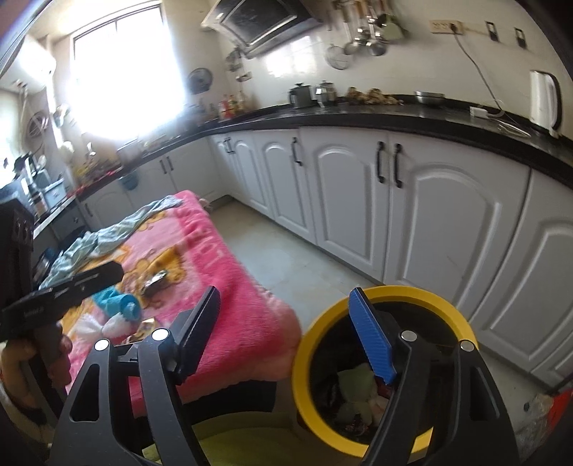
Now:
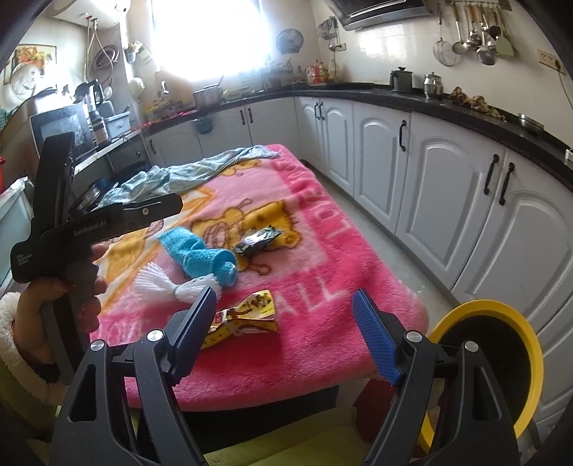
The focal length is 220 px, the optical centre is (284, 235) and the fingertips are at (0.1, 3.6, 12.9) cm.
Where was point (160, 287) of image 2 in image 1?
[93, 330]
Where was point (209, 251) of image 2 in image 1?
[117, 297]
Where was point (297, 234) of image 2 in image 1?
[183, 271]
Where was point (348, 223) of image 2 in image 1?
[221, 252]
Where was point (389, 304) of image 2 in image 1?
[243, 314]
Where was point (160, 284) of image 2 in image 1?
[93, 327]
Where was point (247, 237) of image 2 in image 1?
[148, 281]
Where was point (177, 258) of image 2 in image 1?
[102, 307]
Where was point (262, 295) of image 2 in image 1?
[147, 321]
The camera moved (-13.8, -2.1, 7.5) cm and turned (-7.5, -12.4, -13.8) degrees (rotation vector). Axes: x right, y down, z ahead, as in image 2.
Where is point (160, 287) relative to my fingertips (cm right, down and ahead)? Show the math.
Same point in image 1: (93, 330)
Lens distortion: too large to triangulate
Depth ≈ 27.1 cm
Right of the camera ≈ -17.6 cm
Down from the camera ≈ 7.4 cm
From the fingertips = (right, down, depth) - fingertips = (-17.6, 7.4, 27.1) - (0.1, 3.6, 12.9) = (-17.7, 3.8, 14.2) cm
Between the fingers? no
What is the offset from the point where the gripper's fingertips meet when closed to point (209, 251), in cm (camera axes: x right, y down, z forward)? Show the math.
Same point in image 1: (117, 297)
Lens distortion: too large to triangulate
Depth ≈ 29.1 cm
Right of the camera ≈ -10.4 cm
Down from the camera ≈ 2.3 cm
From the fingertips = (right, down, depth) - fingertips = (-10.4, 2.3, 29.1) - (0.1, 3.6, 12.9) = (-10.5, -1.3, 16.2) cm
Between the fingers? no
